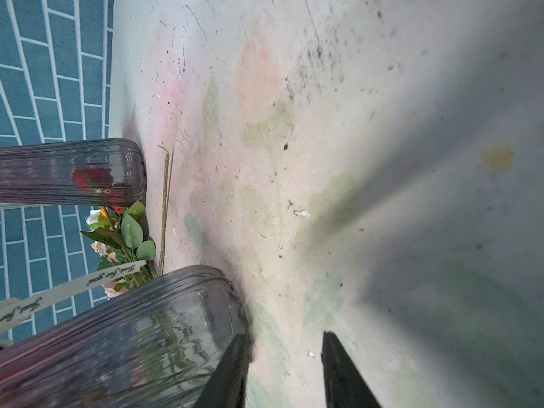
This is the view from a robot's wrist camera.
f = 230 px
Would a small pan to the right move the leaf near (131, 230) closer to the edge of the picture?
yes
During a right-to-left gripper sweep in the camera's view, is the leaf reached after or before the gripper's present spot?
after
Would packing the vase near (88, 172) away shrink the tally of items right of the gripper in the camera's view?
no
